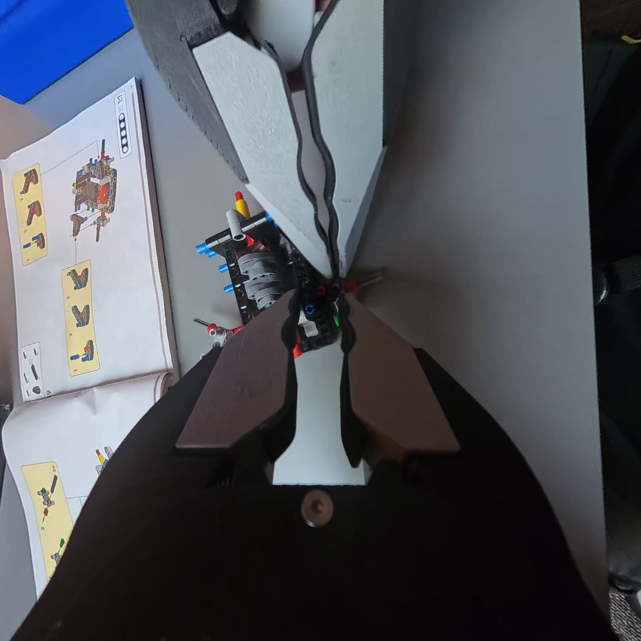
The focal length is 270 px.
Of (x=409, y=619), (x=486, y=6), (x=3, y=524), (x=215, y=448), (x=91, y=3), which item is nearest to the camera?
(x=409, y=619)

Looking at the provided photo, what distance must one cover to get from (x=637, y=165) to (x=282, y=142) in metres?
0.196

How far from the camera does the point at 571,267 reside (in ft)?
0.444

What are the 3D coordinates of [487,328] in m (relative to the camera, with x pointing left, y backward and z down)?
(-0.090, -0.146, 0.004)

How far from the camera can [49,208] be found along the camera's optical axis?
268mm

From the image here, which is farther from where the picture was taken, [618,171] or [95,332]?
[95,332]

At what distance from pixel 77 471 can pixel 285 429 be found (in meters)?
0.266

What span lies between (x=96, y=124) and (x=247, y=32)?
0.844 feet

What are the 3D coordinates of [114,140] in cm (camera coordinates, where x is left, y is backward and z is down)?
(18.4, -24.1, -16.1)

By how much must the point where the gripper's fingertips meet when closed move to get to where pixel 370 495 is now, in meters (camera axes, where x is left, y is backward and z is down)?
(-0.010, 0.101, 0.049)

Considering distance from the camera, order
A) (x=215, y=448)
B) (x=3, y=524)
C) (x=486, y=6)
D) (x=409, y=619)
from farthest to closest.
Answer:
(x=3, y=524), (x=486, y=6), (x=215, y=448), (x=409, y=619)

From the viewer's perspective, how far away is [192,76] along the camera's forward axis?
89 mm

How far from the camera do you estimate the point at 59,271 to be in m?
0.256

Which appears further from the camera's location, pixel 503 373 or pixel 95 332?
pixel 95 332

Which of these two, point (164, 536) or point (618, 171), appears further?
point (618, 171)

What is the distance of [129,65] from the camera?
24.7 centimetres

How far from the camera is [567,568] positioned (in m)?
0.046

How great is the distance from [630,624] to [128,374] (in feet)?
3.908

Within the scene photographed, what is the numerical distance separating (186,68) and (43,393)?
1.023 ft

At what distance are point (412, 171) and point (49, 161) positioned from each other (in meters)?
0.353

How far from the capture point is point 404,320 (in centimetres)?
15.9

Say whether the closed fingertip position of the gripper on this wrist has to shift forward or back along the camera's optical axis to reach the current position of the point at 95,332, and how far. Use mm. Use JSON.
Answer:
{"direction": "forward", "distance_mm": 83}

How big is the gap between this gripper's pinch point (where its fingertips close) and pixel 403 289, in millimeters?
51

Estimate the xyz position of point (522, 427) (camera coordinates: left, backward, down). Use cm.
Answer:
(-10.4, -13.8, 5.5)

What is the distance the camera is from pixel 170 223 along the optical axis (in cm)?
22.1

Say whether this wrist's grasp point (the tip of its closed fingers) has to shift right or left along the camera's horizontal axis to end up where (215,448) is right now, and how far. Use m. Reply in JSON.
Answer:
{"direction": "left", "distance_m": 0.025}

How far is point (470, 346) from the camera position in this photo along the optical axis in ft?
0.485
